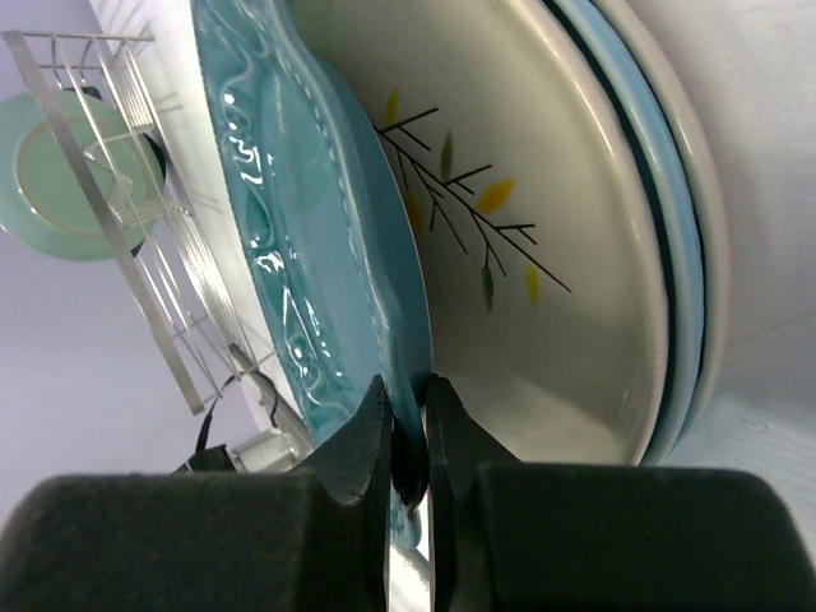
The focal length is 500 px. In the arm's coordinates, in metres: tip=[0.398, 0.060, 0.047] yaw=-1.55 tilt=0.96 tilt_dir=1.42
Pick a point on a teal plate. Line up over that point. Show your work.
Teal plate: pixel (324, 230)
Where the gripper would land: (480, 347)
Error right in the image ≈ -0.077 m
Error up in the image ≈ 0.011 m
Image right, in the arm's axes = (cos(yaw), sin(yaw)) = (cos(-1.55), sin(-1.55)) = (0.021, -1.000)
Image up, in the arm's axes = (-sin(yaw), cos(yaw)) = (1.000, 0.021)
Move = error right × image right + error up × image up = -0.077 × (0.021, -1.000) + 0.011 × (1.000, 0.021) = (0.009, 0.077) m
Goal = tip + move = (0.398, 0.060) + (0.009, 0.077) = (0.407, 0.137) m
Length of the move = √(0.009² + 0.077²) = 0.078 m
Lined up to begin with (within 0.02 m)? 0.078 ≥ 0.02, so no
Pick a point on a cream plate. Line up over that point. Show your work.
Cream plate: pixel (690, 137)
Where the gripper would land: (480, 347)
Error right in the image ≈ 0.036 m
Error up in the image ≈ 0.076 m
Image right, in the arm's axes = (cos(yaw), sin(yaw)) = (cos(-1.55), sin(-1.55)) = (0.021, -1.000)
Image up, in the arm's axes = (-sin(yaw), cos(yaw)) = (1.000, 0.021)
Move = error right × image right + error up × image up = 0.036 × (0.021, -1.000) + 0.076 × (1.000, 0.021) = (0.077, -0.034) m
Goal = tip + move = (0.398, 0.060) + (0.077, -0.034) = (0.475, 0.026) m
Length of the move = √(0.077² + (-0.034)²) = 0.084 m
Lined up to begin with (within 0.02 m)? 0.084 ≥ 0.02, so no
